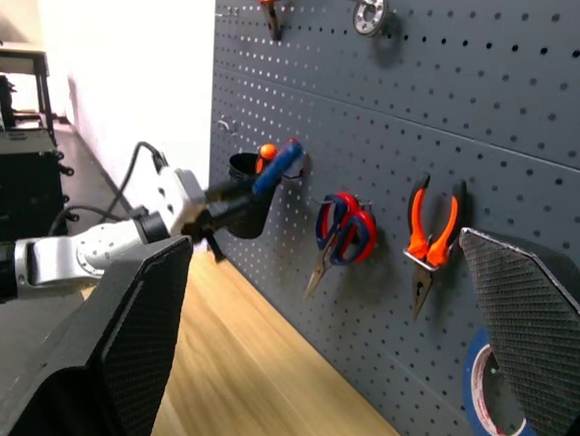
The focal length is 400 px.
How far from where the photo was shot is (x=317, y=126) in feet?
1.837

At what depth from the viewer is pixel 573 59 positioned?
0.997ft

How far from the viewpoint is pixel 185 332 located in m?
0.652

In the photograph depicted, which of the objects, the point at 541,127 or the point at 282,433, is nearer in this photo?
the point at 541,127

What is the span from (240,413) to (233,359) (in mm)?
97

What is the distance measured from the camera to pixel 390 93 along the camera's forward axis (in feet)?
1.469

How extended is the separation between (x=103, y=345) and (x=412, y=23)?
0.443 metres

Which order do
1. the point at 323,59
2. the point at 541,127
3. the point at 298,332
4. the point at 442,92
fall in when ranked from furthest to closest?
the point at 298,332 > the point at 323,59 > the point at 442,92 > the point at 541,127

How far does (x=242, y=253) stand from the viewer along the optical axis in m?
0.812

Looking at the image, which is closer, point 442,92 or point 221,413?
point 442,92

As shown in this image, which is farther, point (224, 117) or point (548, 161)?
point (224, 117)

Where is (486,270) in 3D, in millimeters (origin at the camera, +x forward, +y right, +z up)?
(93, 47, -12)

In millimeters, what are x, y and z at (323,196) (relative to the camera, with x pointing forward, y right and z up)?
(574, 49, 31)

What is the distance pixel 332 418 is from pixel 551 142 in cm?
42.8

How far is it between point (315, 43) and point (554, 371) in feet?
1.756

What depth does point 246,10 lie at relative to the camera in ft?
2.144

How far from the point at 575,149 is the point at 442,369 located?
0.278 meters

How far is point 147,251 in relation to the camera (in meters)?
0.085

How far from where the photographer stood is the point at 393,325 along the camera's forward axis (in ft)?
1.671

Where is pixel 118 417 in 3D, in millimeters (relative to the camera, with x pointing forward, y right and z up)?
(64, -28, -33)

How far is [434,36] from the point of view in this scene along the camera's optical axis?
39.3 cm

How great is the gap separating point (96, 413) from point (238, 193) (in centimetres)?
47.9

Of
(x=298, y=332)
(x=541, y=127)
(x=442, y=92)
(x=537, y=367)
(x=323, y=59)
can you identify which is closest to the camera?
(x=537, y=367)
